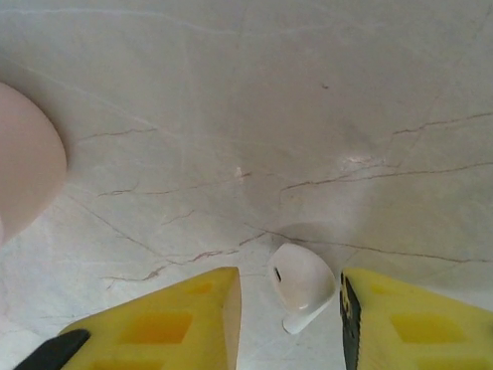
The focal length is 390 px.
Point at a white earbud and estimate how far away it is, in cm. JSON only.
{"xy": [301, 279], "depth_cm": 9.4}
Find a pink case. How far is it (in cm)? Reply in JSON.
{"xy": [5, 164], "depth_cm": 8.0}
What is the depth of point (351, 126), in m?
0.076
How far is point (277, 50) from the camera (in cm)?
7.1
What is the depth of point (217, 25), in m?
0.072
